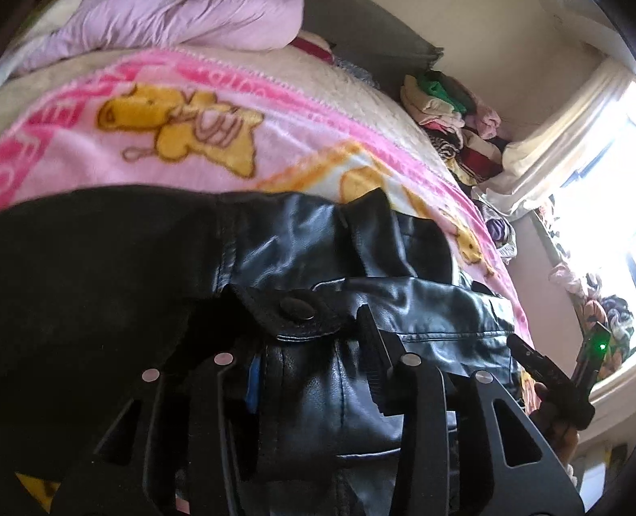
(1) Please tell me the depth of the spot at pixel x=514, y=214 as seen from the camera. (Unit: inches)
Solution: 57.1 inches.
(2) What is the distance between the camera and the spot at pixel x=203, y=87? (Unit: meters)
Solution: Approximately 0.273 meters.
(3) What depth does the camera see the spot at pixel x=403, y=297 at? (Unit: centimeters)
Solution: Its depth is about 20.0 centimeters.
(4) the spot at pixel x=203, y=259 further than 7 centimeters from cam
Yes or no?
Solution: Yes
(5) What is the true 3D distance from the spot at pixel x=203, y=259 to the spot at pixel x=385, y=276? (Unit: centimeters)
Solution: My estimate is 15.0 centimeters.
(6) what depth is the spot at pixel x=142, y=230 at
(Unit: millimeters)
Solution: The depth is 111 millimeters.
